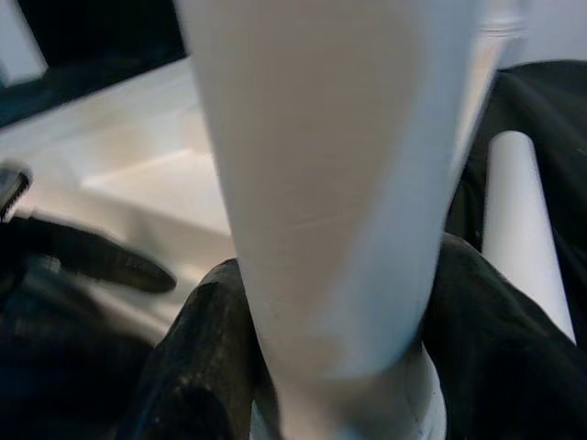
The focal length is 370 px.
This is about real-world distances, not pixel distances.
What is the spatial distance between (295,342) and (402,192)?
3.1cm

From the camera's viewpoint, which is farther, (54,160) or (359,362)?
(54,160)

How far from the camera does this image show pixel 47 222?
0.164 meters

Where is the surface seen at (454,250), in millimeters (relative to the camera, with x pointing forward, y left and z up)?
(70, -31, -7)

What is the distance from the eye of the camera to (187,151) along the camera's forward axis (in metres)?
0.349

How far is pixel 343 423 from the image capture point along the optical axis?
0.230 feet

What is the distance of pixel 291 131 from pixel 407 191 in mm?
19

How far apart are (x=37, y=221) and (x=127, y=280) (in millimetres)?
46

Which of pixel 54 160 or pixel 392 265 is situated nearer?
pixel 392 265

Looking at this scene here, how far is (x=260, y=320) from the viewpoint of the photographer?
0.210 feet

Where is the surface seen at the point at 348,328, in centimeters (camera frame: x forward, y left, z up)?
(6.0, -0.9, -1.9)

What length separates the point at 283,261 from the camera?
0.056 m

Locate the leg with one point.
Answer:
[339,183]

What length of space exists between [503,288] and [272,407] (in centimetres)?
4.8

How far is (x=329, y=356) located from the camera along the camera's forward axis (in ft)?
0.207

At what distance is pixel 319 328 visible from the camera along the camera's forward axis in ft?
0.197

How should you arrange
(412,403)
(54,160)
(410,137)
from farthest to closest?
1. (54,160)
2. (412,403)
3. (410,137)

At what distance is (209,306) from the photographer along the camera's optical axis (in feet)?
0.215
